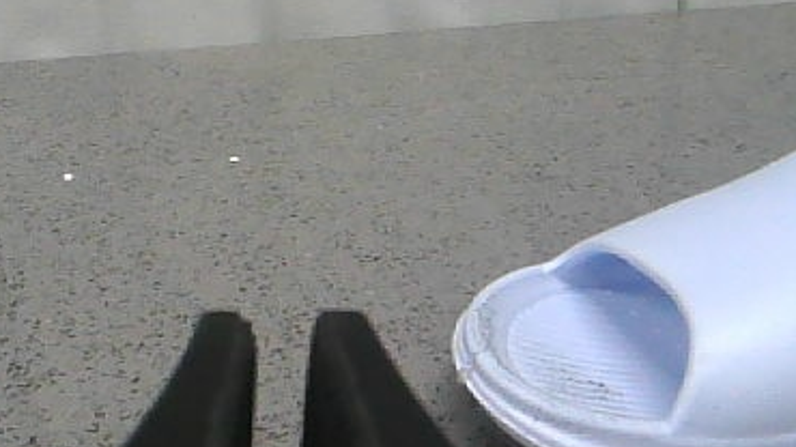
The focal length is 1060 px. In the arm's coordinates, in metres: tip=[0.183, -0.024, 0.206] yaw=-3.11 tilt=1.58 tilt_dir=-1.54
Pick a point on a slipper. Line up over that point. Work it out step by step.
Slipper: at (751, 349)
Spot straight below the gripper: below the picture
Gap right in the picture ≈ 0.100 m
Gap up in the picture ≈ 0.101 m
Picture right, in the arm's axes = (cos(yaw), sin(yaw)) = (cos(-3.11), sin(-3.11)) = (-1.000, -0.032)
Picture up, in the arm's axes = (-sin(yaw), cos(yaw)) = (0.032, -1.000)
Move = gap right · picture right + gap up · picture up = 0.100 · (-1.000, -0.032) + 0.101 · (0.032, -1.000) = (-0.097, -0.104) m
Goal = tip + move = (0.183, -0.024) + (-0.097, -0.104) = (0.086, -0.128) m
Distance to move = √((-0.097)² + (-0.104)²) = 0.142 m
Lined up before the move (within 0.02 m)? 0.142 ≥ 0.02, so no
